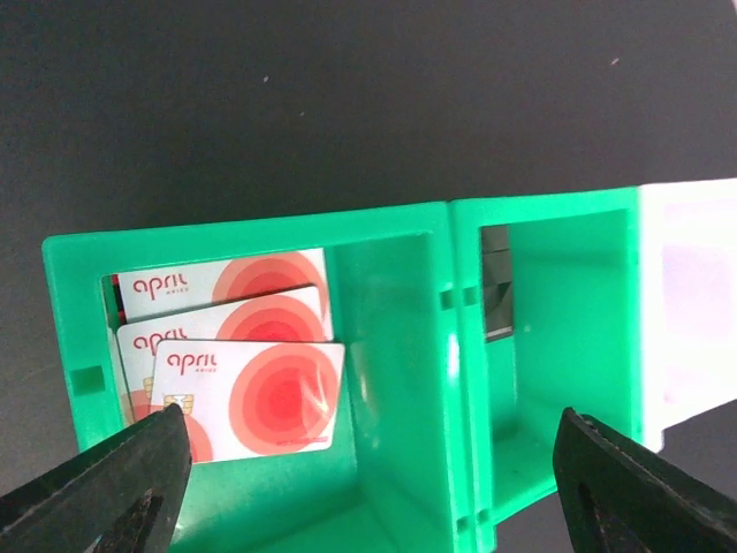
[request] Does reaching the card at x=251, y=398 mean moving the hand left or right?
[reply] left
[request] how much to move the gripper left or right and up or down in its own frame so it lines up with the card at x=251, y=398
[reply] left by 5.5 cm, down by 6.4 cm
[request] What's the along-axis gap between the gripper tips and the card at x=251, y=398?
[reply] around 8.7 cm
